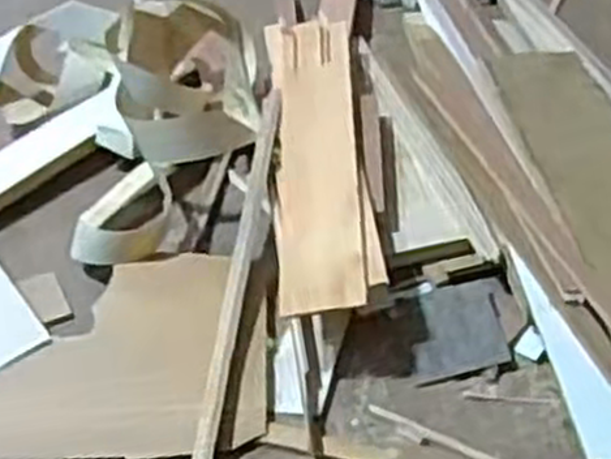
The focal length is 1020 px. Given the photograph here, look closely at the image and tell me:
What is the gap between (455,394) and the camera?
29.61 inches

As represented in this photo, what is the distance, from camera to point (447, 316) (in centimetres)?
79.4

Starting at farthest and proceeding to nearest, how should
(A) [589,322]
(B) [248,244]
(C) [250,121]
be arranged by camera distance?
(C) [250,121]
(B) [248,244]
(A) [589,322]

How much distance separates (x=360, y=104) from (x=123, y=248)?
244 mm

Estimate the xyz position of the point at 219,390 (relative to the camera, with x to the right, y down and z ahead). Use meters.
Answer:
(-0.060, 0.115, 0.734)

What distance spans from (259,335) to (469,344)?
16.1cm

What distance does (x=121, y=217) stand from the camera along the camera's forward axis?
86.8cm

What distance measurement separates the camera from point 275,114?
0.923m

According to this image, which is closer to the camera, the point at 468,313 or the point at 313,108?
the point at 468,313

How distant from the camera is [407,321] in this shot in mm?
798

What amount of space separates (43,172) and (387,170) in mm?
301

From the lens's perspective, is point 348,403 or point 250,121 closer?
point 348,403

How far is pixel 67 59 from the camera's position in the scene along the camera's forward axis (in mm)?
974

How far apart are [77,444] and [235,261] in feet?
0.587

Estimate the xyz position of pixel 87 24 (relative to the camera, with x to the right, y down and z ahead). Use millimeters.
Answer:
(-200, -190, 979)

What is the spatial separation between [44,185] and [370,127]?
28.8cm

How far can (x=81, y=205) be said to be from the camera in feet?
2.979

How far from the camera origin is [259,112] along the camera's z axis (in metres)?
0.936

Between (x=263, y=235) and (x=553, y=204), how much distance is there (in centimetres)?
24.0

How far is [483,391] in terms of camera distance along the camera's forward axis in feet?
2.465

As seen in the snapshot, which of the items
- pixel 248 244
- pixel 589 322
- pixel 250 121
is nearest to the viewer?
pixel 589 322

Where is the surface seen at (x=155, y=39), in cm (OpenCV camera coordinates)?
(-13.6, -17.4, 96.1)

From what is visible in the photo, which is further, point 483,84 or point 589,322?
point 483,84
